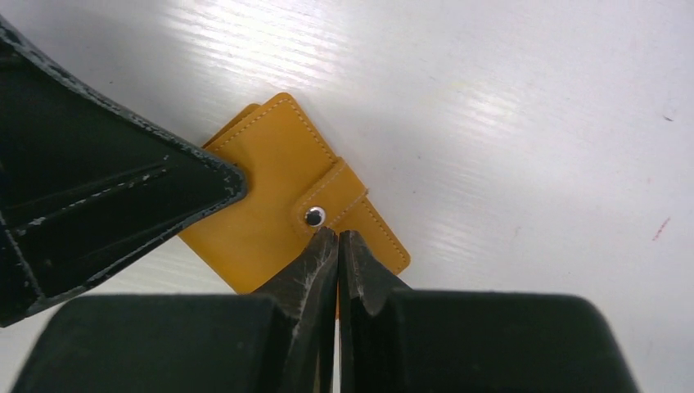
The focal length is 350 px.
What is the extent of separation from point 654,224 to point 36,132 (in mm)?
301

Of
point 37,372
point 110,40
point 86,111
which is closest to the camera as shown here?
point 37,372

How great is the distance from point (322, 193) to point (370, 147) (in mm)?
38

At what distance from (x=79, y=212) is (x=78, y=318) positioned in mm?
91

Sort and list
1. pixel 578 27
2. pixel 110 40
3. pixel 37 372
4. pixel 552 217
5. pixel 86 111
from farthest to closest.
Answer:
1. pixel 552 217
2. pixel 578 27
3. pixel 110 40
4. pixel 86 111
5. pixel 37 372

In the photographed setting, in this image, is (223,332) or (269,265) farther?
(269,265)

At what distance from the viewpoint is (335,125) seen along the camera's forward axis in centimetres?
17.4

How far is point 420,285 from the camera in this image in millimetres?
204

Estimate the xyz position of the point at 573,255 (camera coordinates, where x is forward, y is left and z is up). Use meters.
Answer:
(0.212, -0.139, -0.036)

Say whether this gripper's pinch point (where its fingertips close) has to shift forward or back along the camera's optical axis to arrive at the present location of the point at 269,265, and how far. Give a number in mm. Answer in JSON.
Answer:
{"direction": "forward", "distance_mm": 19}

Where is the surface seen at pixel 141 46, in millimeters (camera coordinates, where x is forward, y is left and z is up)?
(154, 90, 66)

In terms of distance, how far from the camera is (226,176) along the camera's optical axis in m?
0.142

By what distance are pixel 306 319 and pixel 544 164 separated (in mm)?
178

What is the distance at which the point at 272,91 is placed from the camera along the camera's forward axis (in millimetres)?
166

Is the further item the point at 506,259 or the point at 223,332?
the point at 506,259

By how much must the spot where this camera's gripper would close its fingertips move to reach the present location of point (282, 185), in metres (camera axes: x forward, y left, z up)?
(0.012, 0.026, 0.023)

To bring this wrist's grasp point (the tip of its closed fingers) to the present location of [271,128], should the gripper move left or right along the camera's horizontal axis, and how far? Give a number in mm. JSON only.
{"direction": "left", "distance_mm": 30}

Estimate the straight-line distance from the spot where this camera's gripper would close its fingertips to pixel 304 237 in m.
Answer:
0.021

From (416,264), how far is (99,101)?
0.163 m

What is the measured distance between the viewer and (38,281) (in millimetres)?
94

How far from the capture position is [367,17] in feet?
0.536

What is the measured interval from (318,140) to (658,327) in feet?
0.861

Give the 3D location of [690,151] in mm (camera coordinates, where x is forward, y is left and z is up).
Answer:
(204, -202, 26)

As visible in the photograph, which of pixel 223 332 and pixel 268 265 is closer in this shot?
pixel 223 332

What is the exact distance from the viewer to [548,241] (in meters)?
0.207

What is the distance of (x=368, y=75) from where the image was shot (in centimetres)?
17.0

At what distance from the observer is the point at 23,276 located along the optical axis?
92 millimetres
